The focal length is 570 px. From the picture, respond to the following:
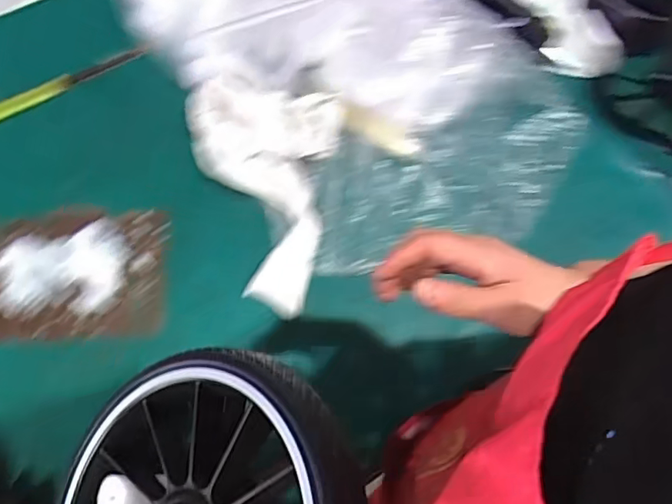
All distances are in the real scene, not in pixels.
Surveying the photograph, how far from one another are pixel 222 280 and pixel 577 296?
0.41 m

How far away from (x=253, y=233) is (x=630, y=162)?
1.581 ft

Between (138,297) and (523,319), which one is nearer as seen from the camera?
(523,319)

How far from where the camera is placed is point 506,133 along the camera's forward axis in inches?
28.77

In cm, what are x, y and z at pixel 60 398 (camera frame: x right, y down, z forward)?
(-27.9, 14.8, 55.2)

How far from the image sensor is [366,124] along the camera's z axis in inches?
27.21

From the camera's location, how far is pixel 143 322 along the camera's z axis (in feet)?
1.95

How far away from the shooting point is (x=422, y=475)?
0.37 metres

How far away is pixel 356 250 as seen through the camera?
0.66 m

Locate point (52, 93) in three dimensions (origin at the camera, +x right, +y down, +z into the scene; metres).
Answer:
(-0.365, -0.204, 0.706)

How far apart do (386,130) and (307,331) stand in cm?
26.4

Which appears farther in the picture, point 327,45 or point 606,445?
point 327,45

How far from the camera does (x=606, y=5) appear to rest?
2.647ft

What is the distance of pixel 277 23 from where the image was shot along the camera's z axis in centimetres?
62.5

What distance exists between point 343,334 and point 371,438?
0.11 metres

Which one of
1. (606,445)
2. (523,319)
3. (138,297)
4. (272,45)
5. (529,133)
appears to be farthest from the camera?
(529,133)

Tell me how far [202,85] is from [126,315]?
11.79 inches

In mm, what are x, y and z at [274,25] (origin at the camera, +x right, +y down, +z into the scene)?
(-69, -251, 627)

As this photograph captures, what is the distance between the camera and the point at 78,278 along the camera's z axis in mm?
600

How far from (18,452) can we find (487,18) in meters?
0.70

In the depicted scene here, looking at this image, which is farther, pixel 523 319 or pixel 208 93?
pixel 208 93

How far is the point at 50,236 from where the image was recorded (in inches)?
24.30

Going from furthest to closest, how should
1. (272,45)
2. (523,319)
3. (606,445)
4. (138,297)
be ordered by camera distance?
(272,45)
(138,297)
(523,319)
(606,445)
